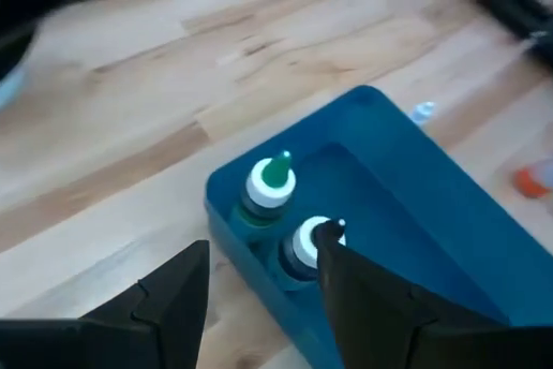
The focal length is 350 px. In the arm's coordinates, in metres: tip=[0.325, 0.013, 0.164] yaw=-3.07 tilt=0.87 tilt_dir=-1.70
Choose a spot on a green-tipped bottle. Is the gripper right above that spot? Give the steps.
Green-tipped bottle: pixel (269, 185)
Where the gripper would land: (196, 329)
Offset right in the picture ~ 0.025 m
Offset up in the picture ~ 0.066 m
Picture right, in the arm's axes = (cos(yaw), sin(yaw)) = (cos(-3.07), sin(-3.07)) = (-0.997, -0.072)
Picture up, in the arm's axes = (-sin(yaw), cos(yaw)) = (0.072, -0.997)
Move = offset right * picture right + offset up * picture up = 0.025 * (-0.997, -0.072) + 0.066 * (0.072, -0.997) = (-0.020, -0.068) m
Target = tip + move = (0.325, 0.013) + (-0.020, -0.068) = (0.305, -0.055) m
Length of the move = sqrt((-0.020)**2 + (-0.068)**2) = 0.071 m
Lined up (within 0.02 m)? 0.071 >= 0.02, so no
